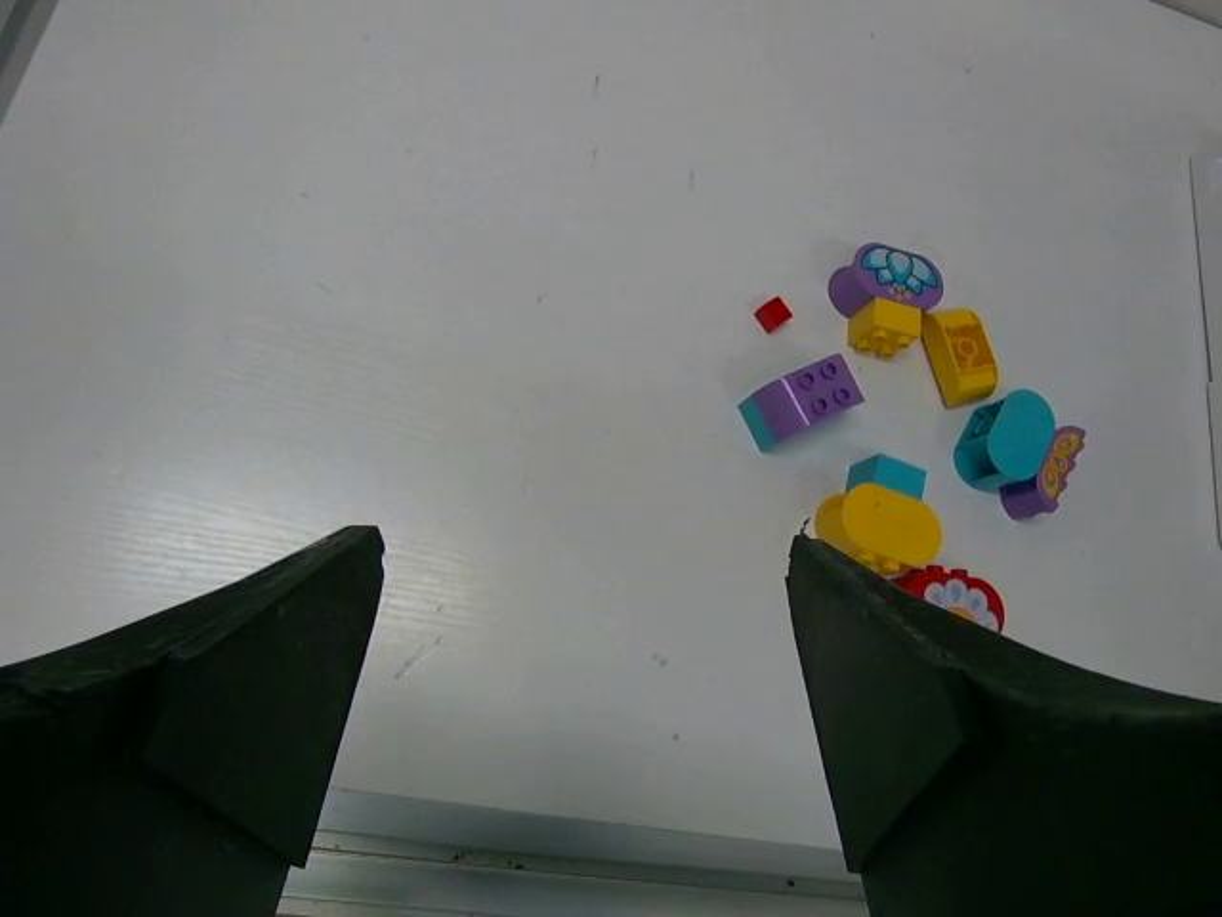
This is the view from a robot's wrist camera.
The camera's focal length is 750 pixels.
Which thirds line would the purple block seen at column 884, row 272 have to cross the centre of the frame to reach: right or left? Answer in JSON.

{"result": "left"}

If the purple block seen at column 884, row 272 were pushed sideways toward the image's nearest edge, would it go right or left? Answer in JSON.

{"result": "right"}

